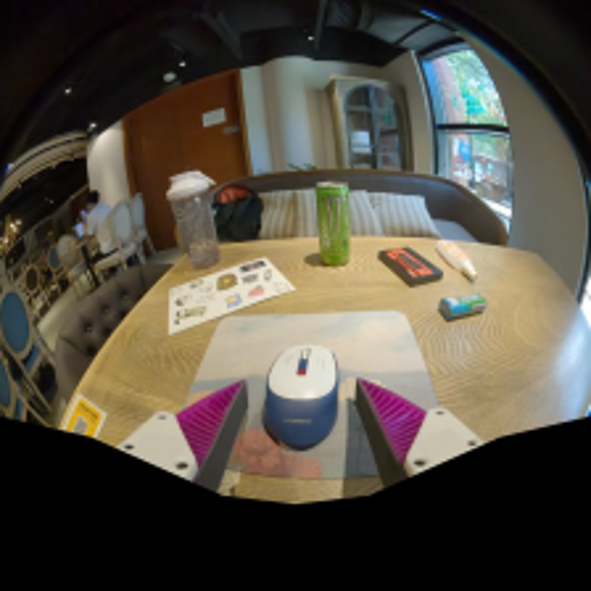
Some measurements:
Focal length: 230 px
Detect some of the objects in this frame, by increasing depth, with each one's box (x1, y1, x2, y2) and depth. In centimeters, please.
1. blue and white computer mouse: [264, 346, 340, 451], 18.5 cm
2. gray mouse pad: [187, 311, 438, 478], 25.7 cm
3. blue and green battery: [438, 293, 485, 319], 26.7 cm
4. black and red box: [377, 248, 443, 288], 36.6 cm
5. green beverage can: [317, 182, 351, 266], 38.5 cm
6. white sticker sheet: [169, 259, 296, 335], 39.0 cm
7. clear plastic bottle: [166, 171, 219, 269], 39.2 cm
8. striped cushion: [367, 193, 441, 237], 108.9 cm
9. striped cushion: [293, 187, 383, 237], 111.1 cm
10. black backpack: [214, 190, 264, 243], 123.6 cm
11. striped cushion: [259, 190, 296, 240], 123.9 cm
12. gray display cabinet: [327, 77, 412, 171], 184.4 cm

